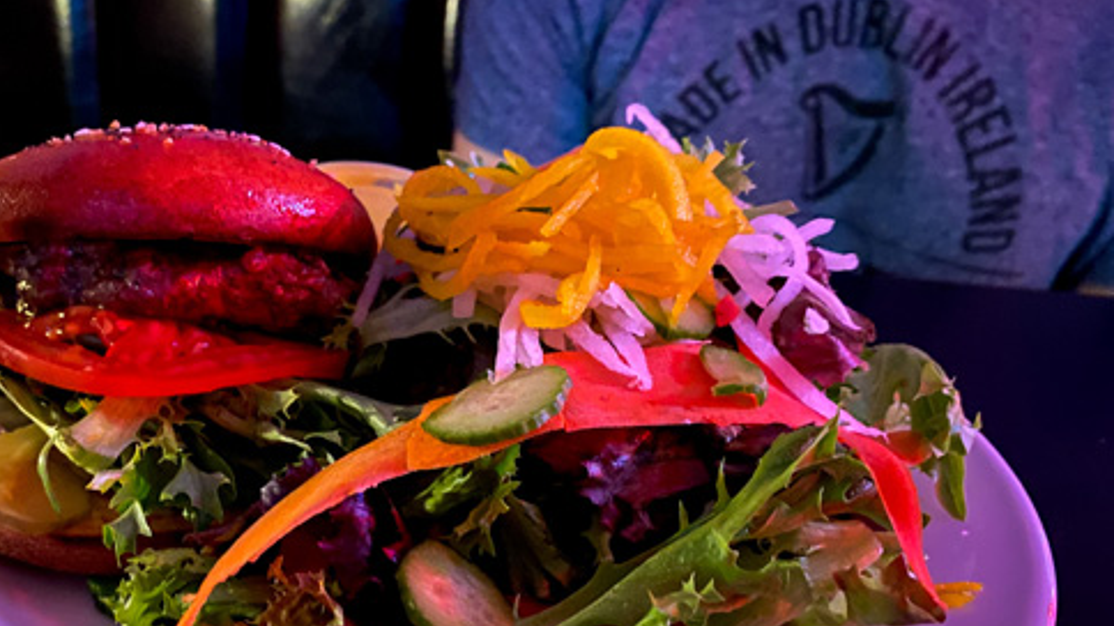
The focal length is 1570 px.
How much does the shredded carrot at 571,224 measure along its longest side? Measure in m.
0.08 meters.
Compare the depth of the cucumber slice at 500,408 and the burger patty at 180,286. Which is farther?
The burger patty.
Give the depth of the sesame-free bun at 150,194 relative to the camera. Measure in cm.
36 centimeters.
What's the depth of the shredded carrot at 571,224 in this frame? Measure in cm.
35 centimeters.
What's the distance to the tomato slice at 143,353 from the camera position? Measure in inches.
14 inches.
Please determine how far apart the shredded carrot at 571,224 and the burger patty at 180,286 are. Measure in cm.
9 centimeters.
